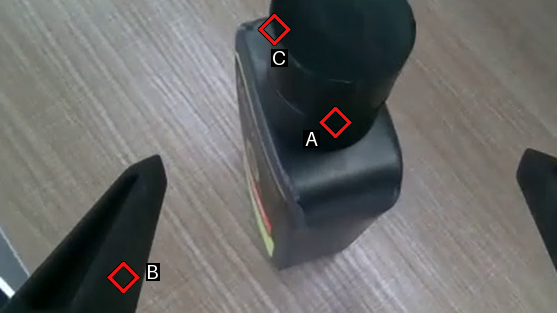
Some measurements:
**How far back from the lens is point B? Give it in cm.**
around 9.4 centimetres

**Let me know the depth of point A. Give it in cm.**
around 10.7 centimetres

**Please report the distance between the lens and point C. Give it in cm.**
around 9.5 centimetres

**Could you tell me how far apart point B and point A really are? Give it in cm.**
around 5.7 centimetres

